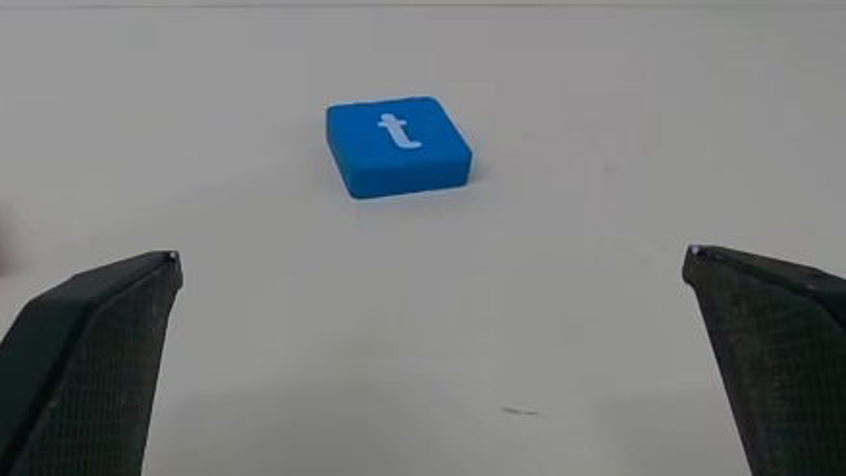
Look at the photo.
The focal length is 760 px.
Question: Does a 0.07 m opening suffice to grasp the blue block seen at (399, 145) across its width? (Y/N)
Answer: Y

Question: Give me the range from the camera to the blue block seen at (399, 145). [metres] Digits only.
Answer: 0.20

